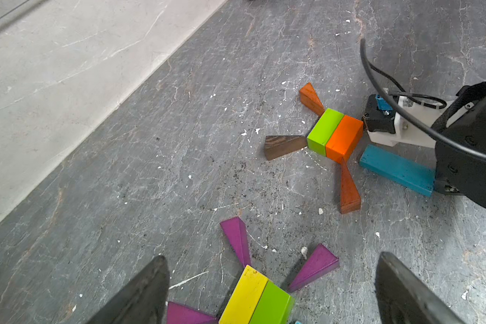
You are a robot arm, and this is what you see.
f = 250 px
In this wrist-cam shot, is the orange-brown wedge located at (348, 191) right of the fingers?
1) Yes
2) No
1
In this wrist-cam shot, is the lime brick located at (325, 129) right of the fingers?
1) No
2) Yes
2
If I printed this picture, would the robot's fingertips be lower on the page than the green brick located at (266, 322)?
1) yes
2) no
2
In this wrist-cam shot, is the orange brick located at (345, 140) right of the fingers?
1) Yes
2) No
1
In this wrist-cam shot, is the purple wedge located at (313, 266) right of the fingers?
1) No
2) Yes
2
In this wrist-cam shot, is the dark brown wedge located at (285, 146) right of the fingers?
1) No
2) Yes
2
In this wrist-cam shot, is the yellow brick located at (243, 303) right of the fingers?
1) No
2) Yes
1
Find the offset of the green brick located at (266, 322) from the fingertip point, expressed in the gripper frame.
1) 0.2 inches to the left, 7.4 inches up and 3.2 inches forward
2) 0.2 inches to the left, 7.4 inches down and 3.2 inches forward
2
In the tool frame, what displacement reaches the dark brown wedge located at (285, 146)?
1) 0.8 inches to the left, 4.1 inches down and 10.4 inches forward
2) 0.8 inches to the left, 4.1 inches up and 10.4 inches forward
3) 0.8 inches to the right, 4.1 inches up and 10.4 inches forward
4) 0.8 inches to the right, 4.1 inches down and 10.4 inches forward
4
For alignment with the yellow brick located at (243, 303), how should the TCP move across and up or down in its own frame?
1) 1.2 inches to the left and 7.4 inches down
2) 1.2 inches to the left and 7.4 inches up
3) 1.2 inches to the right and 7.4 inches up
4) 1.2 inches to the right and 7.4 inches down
1
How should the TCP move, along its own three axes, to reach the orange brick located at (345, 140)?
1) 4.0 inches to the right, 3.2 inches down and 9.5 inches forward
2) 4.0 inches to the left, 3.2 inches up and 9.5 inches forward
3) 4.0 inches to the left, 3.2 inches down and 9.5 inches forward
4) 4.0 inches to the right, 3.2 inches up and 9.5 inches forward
1
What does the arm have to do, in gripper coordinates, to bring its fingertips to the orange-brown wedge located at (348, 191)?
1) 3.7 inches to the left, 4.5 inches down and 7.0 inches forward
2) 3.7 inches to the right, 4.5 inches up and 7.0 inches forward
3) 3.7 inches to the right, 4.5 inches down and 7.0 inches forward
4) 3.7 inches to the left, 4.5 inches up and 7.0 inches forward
3
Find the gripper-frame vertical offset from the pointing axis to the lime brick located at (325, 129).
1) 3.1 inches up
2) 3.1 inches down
2
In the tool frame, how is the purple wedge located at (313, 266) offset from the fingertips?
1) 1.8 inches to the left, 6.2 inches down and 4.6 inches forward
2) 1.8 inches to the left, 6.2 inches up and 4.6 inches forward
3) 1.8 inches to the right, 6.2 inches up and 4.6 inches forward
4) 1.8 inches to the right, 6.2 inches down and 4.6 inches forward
4
